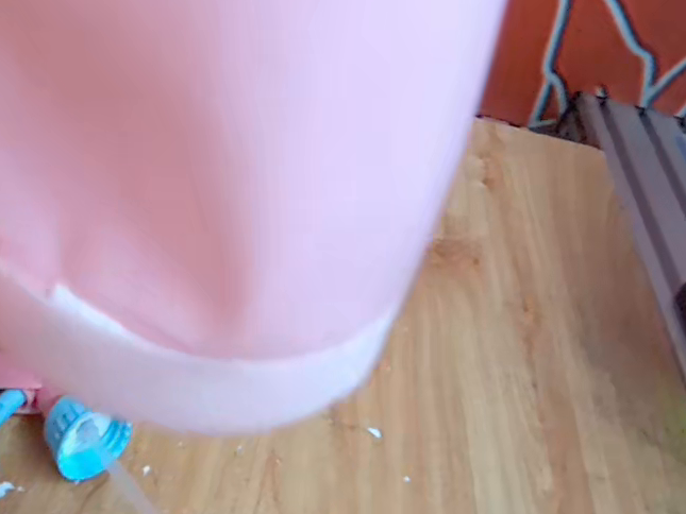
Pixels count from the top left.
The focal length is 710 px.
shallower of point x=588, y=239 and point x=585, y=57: Point x=588, y=239
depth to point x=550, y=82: 25.3 inches
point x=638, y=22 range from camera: 24.0 inches
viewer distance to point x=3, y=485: 9.9 inches
